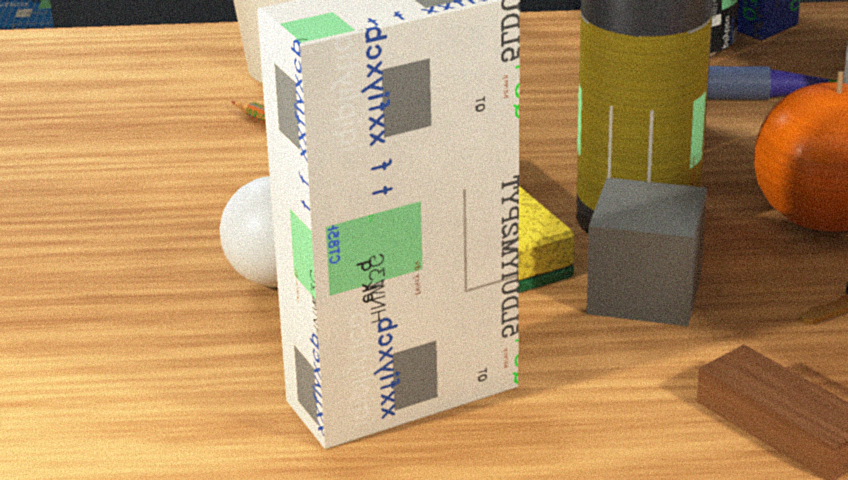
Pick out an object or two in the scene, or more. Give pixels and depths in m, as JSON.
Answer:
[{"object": "block", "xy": [646, 251], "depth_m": 0.789}]

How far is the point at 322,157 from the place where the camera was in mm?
666

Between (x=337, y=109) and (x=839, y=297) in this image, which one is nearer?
(x=337, y=109)

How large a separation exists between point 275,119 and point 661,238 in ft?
0.63

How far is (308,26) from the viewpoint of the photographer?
0.65 meters

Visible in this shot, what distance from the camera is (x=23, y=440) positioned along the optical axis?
29.13 inches

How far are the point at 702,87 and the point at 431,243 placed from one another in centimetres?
19.2

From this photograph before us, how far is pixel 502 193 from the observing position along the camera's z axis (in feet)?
2.34

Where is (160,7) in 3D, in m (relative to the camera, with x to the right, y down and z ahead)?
(-0.209, -0.184, 1.444)

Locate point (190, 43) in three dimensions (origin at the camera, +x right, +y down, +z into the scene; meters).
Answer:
(-0.139, -0.117, 1.080)

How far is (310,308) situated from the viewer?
0.70 m

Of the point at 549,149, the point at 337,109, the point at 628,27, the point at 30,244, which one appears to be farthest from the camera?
the point at 549,149

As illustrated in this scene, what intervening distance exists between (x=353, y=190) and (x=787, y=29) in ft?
1.57

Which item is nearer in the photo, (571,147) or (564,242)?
(564,242)

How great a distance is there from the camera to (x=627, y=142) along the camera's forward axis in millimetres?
835

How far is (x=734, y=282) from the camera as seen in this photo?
0.83 metres

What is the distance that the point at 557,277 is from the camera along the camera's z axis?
83.5 centimetres

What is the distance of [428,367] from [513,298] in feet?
0.15
